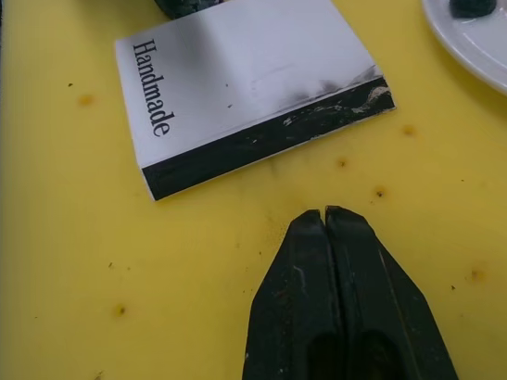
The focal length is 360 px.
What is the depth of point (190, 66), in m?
0.130
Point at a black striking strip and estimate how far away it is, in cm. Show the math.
Location: (266, 139)
Edge pixels: (148, 184), (390, 91)
Size in pixels = sqrt((390 - 148)^2 + (184 - 91)^2) = 259 px
Actual size ≈ 8.4 cm
Distance = focal length * actual size / size in pixels = 360 * 8.4 / 259 = 11.7 cm
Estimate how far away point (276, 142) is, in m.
0.117
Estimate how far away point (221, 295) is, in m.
0.099
